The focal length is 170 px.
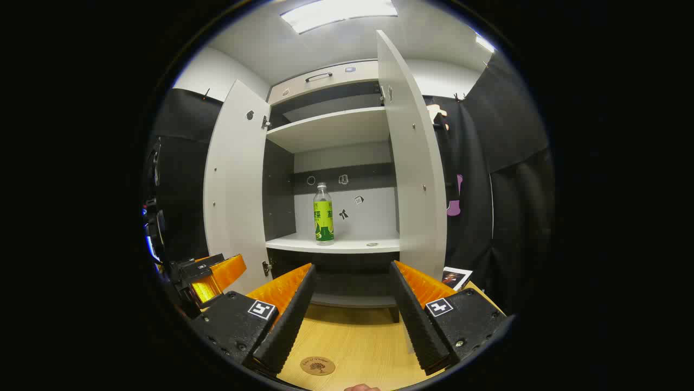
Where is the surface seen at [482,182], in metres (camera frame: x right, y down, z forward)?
(0.859, -0.189, 0.737)

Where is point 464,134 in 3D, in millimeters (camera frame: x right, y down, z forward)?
(761, -544, 720)

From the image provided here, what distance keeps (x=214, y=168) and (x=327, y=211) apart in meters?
0.387

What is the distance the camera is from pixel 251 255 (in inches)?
17.59

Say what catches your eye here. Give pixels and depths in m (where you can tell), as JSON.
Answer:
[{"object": "coaster", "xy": [318, 365]}, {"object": "small printed card", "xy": [456, 278], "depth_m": 0.428}]

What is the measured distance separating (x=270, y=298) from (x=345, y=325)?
51.8 cm

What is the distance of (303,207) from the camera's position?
76.2cm

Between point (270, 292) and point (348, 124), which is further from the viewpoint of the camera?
point (348, 124)

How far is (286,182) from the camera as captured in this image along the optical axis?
68.4 cm

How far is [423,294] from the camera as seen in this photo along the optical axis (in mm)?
92

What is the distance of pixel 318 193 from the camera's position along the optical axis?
0.536 meters

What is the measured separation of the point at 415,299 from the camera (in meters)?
0.085

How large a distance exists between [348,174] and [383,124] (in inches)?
11.78

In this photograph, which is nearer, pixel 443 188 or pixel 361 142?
pixel 443 188

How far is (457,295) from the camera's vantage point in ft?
0.229

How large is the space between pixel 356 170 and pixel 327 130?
24.5cm

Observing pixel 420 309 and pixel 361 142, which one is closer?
pixel 420 309

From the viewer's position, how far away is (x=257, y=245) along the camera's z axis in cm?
48.3
